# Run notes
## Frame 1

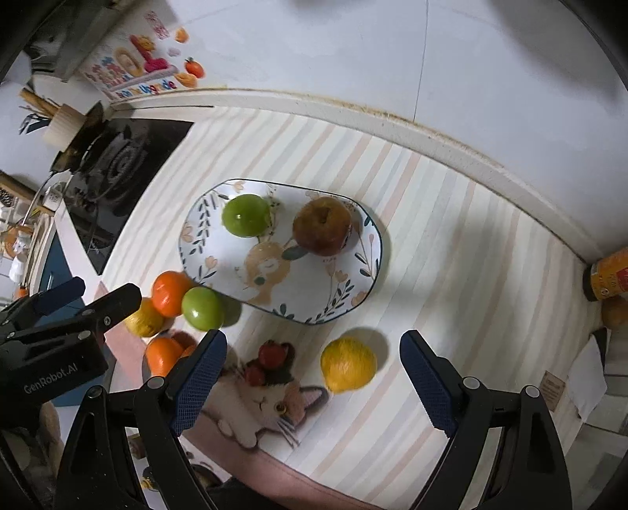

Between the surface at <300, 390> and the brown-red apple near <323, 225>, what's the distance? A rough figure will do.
roughly 8in
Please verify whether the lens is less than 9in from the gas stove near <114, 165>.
no
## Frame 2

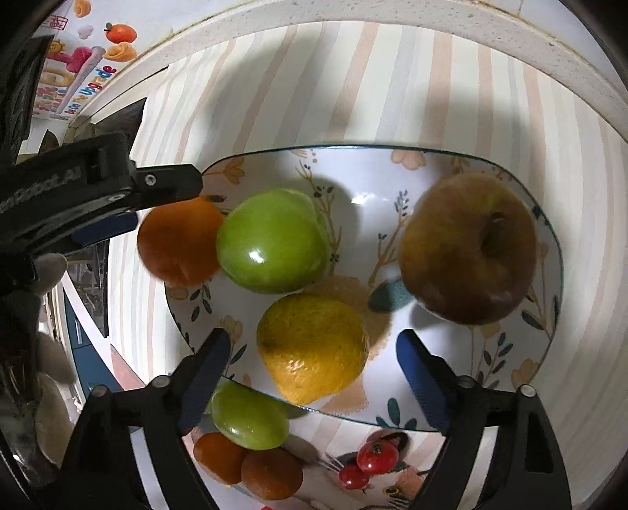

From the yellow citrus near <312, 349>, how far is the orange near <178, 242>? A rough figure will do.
roughly 4in
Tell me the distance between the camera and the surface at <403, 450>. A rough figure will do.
roughly 6in
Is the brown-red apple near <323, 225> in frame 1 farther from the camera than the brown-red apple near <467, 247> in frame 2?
yes
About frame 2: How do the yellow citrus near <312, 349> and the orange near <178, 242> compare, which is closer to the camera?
the yellow citrus
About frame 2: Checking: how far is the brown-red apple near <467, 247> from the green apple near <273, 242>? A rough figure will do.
roughly 3in
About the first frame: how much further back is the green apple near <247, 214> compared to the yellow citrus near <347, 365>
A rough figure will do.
roughly 2in
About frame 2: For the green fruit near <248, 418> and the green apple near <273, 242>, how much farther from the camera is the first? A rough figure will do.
roughly 1in
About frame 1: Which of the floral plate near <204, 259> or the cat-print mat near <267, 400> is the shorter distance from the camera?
the cat-print mat
